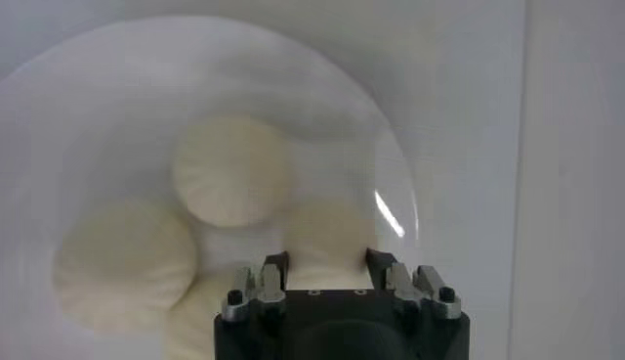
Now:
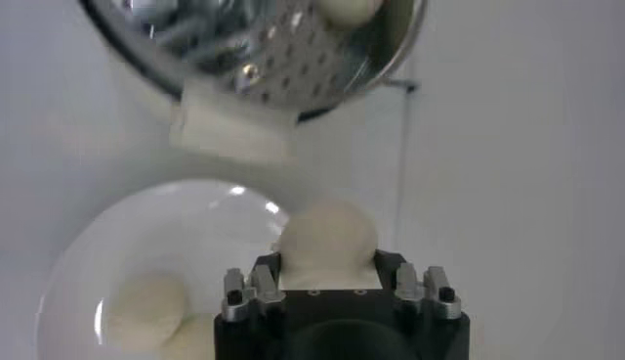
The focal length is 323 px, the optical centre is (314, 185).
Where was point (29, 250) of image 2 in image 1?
out of view
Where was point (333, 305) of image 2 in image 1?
on the gripper
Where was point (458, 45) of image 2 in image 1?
out of view
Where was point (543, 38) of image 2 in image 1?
out of view
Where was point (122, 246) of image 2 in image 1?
[72, 145]
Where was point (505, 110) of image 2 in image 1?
out of view
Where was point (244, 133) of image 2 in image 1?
out of view
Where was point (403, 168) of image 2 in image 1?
[531, 34]
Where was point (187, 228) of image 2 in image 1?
[189, 117]
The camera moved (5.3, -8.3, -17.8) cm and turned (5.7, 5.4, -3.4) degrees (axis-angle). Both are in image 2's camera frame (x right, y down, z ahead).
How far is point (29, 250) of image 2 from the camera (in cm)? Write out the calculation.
Same point in image 1: out of view, so can't triangulate
Depth by eye ~ 33.2 cm
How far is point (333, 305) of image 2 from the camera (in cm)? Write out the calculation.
Same point in image 1: it moves with the camera, so can't triangulate
Depth by eye ~ 15.4 cm
